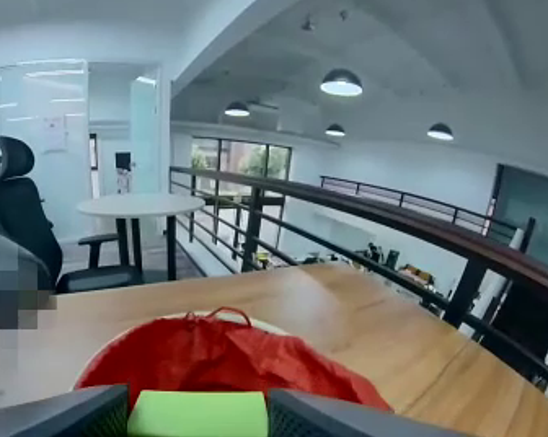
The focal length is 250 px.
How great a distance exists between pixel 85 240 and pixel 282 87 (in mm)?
6164

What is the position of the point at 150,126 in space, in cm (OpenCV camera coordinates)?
(-166.6, -139.6, 322.3)

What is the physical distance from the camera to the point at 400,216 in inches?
35.42

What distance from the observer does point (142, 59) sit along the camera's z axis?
8.795 feet

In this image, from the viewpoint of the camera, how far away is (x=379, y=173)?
23.487ft

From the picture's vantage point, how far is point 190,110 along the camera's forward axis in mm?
5526

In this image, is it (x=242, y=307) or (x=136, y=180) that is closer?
(x=242, y=307)

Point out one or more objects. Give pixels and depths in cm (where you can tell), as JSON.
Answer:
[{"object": "red bag", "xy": [206, 351], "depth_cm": 16.7}, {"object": "green block", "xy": [198, 423]}]

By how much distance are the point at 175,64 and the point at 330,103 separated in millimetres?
4958

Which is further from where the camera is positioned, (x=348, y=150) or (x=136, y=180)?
(x=348, y=150)

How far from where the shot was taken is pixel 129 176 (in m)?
4.838

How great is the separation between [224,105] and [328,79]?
12.069ft

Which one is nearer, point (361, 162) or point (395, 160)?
point (395, 160)

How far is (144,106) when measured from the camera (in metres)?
3.241

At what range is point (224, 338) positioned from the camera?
0.176m

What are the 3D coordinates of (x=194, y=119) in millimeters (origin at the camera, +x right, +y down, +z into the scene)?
(-1752, -2407, 5634)

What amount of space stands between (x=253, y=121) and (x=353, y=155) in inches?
129.65

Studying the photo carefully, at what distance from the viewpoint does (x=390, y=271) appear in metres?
0.940
